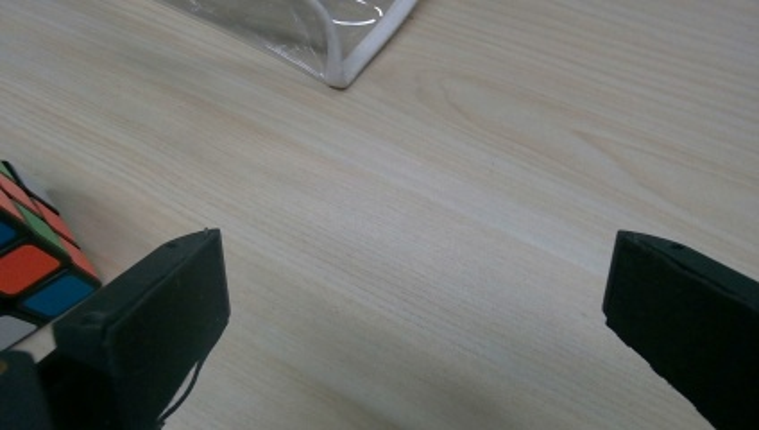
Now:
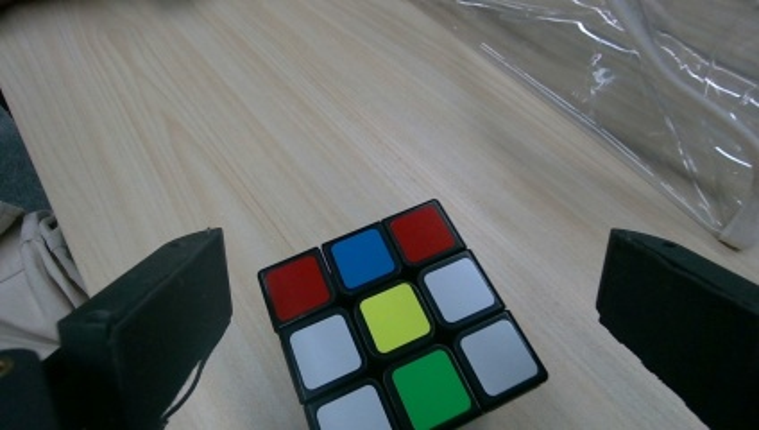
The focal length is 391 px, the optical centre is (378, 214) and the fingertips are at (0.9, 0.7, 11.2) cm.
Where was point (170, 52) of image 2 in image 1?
out of view
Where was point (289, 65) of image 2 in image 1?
out of view
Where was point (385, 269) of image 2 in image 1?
out of view
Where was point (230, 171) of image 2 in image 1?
out of view
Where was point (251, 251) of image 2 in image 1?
out of view
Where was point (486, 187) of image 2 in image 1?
[113, 99]
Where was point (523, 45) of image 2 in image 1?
out of view
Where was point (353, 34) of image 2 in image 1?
out of view
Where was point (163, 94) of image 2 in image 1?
out of view
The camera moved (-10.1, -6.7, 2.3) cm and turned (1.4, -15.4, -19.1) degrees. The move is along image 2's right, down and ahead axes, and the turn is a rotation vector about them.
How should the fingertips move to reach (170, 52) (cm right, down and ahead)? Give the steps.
Same point in image 1: out of view, so can't triangulate
Depth ~ 24.6 cm
Right of the camera ~ -13.2 cm
Down from the camera ~ -10.3 cm
Offset = (right, down, depth) - fingertips = (-13.2, -10.3, 24.6) - (0.9, 0.7, 11.2) = (-14.1, -11.0, 13.4) cm
Between the fingers? no
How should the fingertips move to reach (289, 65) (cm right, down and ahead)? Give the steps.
Same point in image 1: out of view, so can't triangulate
Depth ~ 23.6 cm
Right of the camera ~ -5.5 cm
Down from the camera ~ -9.1 cm
Offset = (right, down, depth) - fingertips = (-5.5, -9.1, 23.6) - (0.9, 0.7, 11.2) = (-6.4, -9.8, 12.4) cm
Between the fingers? no
